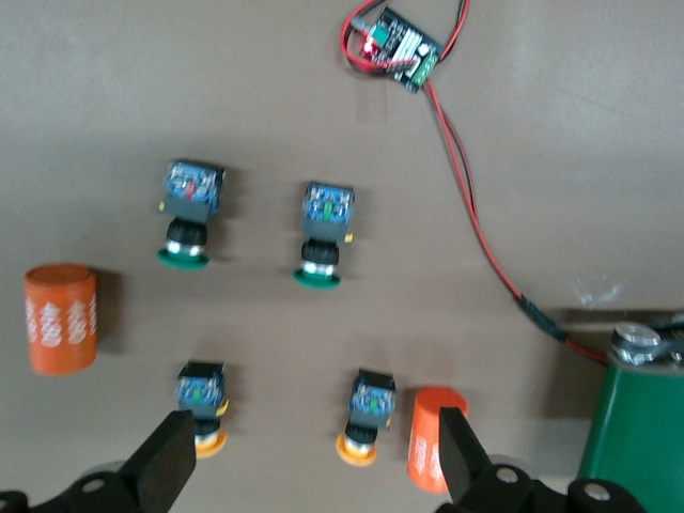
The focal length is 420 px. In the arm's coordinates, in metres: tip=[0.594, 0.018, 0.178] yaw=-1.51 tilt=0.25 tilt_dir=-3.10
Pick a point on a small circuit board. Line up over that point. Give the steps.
Small circuit board: at (395, 48)
Where the gripper would land: (332, 271)
Error right in the picture ≈ 0.047 m
Error up in the picture ≈ 0.155 m
Picture right, in the arm's axes = (cos(yaw), sin(yaw)) = (cos(-1.51), sin(-1.51)) = (0.061, -0.998)
Picture up, in the arm's axes = (-sin(yaw), cos(yaw)) = (0.998, 0.061)
Move = error right * picture right + error up * picture up = 0.047 * (0.061, -0.998) + 0.155 * (0.998, 0.061) = (0.158, -0.037) m
Target = tip + move = (0.594, 0.018) + (0.158, -0.037) = (0.752, -0.019) m
Distance to move = sqrt(0.158^2 + (-0.037)^2) = 0.162 m
Already lined up (within 0.02 m)? 0.162 >= 0.02, so no
